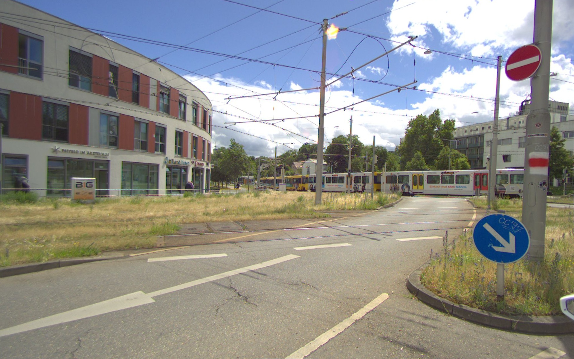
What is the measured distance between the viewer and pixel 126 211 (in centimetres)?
1182

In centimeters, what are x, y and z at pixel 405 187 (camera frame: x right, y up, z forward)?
(1628, -75, 4131)

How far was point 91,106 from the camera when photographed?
23.1 metres

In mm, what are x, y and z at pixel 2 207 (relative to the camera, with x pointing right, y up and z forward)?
(-11889, -1042, 12216)

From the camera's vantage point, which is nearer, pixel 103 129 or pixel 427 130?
pixel 103 129

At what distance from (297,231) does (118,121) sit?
75.8 ft

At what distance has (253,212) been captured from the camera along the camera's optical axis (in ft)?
41.1

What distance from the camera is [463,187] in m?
37.2

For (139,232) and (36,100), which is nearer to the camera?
(139,232)

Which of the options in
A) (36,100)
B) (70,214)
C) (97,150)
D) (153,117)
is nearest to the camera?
(70,214)

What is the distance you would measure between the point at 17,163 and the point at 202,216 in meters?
17.0

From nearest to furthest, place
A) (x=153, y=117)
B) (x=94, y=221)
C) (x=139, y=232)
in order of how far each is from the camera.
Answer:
(x=139, y=232) < (x=94, y=221) < (x=153, y=117)

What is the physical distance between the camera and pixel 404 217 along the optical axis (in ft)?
39.8

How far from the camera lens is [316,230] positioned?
8688 millimetres

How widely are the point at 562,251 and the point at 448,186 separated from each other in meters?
36.0

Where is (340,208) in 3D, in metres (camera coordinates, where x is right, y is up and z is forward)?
(2.63, -1.32, 15.01)

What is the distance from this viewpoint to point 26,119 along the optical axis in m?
19.7

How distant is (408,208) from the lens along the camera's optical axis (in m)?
16.2

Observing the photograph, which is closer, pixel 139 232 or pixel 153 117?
pixel 139 232

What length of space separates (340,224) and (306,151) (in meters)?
32.3

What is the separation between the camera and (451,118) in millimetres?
78296

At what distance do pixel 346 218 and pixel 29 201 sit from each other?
15.8m

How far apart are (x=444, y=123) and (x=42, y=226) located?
83654 millimetres
